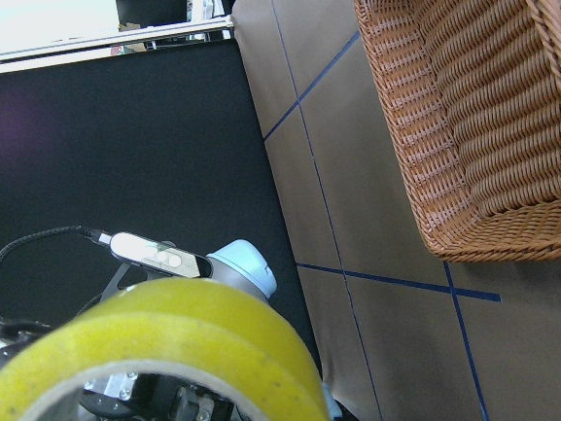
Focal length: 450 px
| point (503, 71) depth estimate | 43.2 cm |
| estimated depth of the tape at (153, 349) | 9.3 cm |
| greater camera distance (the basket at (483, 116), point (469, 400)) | point (469, 400) |
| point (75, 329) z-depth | 9.2 cm |
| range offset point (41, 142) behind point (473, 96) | 79.7 cm |
